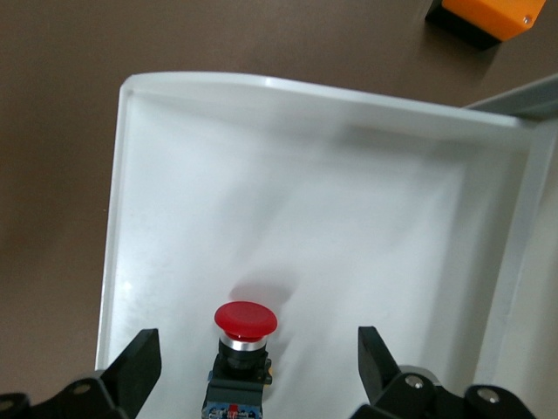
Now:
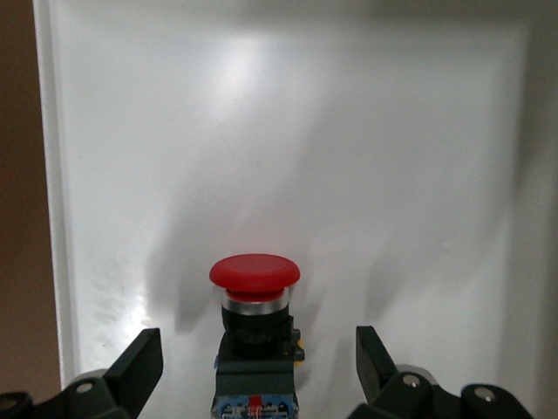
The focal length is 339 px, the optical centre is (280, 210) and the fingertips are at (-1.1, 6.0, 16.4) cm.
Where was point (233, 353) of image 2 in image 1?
[222, 373]
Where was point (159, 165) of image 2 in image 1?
[188, 229]
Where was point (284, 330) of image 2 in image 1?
[260, 361]
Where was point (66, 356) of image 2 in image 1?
[100, 354]
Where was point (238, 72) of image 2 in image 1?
[256, 170]
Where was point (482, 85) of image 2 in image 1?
[429, 197]
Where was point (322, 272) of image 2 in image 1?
[293, 321]
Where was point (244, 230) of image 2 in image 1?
[242, 284]
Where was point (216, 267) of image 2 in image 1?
[219, 312]
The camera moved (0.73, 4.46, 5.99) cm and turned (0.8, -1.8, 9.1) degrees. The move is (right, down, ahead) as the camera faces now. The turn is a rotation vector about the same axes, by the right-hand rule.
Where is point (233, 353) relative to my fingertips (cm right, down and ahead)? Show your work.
Same point in image 1: (222, 373)
Lens distortion: small
Corrected for the turn = (222, 373) rotated by (-0.8, 1.8, -9.1) degrees = (259, 385)
Disparity in y = 385 - 353 = 32 px
Pixels from centre = 385 - 210 = 175 px
Depth = (focal length × move down - pixels from centre × move ahead) / disparity = (339 × 4.46 - 175 × 5.99) / 32 = (1511.94 - 1048.25) / 32 = 463.69 / 32 = 14.5 cm
Right of the camera = (x - centre x) × depth / focal length = (233 - 280) × 14.5 / 339 = -2.0 cm
Down from the camera = (y - centre y) × depth / focal length = (353 - 210) × 14.5 / 339 = 6.1 cm
Offset = (right, down, depth) - fingertips = (-2.0, 6.1, 14.5) - (-1.1, 6.0, 16.4) = (-0.9, 0.1, -1.9) cm
Between the fingers? yes
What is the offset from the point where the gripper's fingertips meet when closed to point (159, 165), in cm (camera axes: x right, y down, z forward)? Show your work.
Same point in image 1: (188, 229)
Lens distortion: small
Corrected for the turn = (188, 229) rotated by (-0.8, 1.8, -9.1) degrees = (204, 247)
Disparity in y = 247 - 165 = 82 px
Pixels from centre = 247 - 210 = 37 px
Depth = (focal length × move down - pixels from centre × move ahead) / disparity = (339 × 4.46 - 37 × 5.99) / 82 = (1511.94 - 221.63) / 82 = 1290.31 / 82 = 15.7 cm
Right of the camera = (x - centre x) × depth / focal length = (159 - 280) × 15.7 / 339 = -5.6 cm
Down from the camera = (y - centre y) × depth / focal length = (165 - 210) × 15.7 / 339 = -2.1 cm
Offset = (right, down, depth) - fingertips = (-5.6, -2.1, 15.7) - (-1.1, 6.0, 16.4) = (-4.5, -8.1, -0.7) cm
Between the fingers? no
